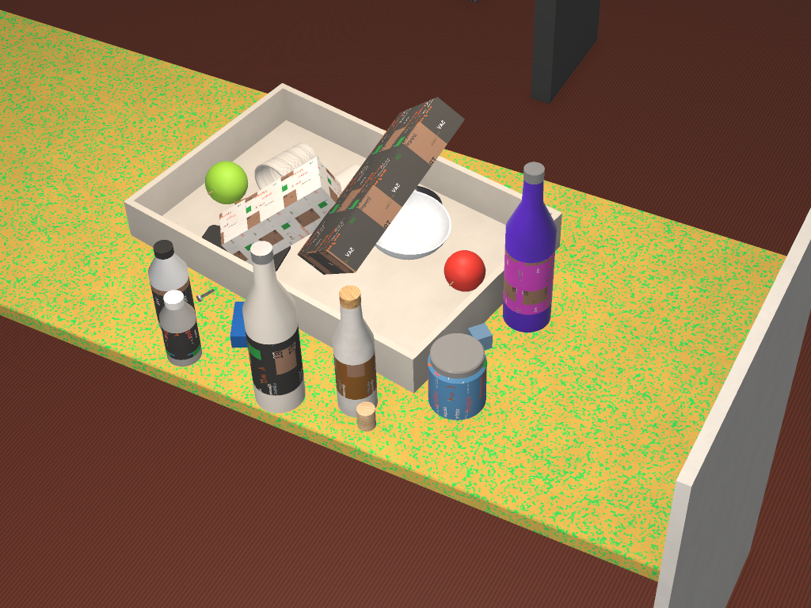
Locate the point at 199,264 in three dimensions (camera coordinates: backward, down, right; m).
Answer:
(-2.342, -0.065, -0.336)

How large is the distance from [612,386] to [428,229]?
0.422m

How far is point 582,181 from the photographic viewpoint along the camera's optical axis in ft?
12.261

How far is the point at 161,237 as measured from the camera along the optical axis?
2.368 metres

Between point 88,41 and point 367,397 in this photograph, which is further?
point 88,41

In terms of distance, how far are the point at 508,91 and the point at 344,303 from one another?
2.145 metres

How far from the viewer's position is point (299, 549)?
294.7 centimetres

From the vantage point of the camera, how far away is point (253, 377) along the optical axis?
6.955 ft

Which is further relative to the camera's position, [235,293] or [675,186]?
[675,186]

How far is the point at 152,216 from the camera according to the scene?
7.706 feet

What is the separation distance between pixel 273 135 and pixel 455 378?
2.458 ft

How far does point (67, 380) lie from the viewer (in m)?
3.291

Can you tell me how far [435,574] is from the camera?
289.7 cm

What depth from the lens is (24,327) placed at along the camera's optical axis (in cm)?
341.4

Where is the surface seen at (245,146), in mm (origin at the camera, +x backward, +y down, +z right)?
(-2567, -281, -286)

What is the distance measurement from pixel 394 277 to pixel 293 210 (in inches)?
7.99

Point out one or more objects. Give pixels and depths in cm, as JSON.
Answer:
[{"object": "bottle", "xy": [353, 355], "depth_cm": 203.8}, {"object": "cylinder", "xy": [366, 416], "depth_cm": 209.1}]
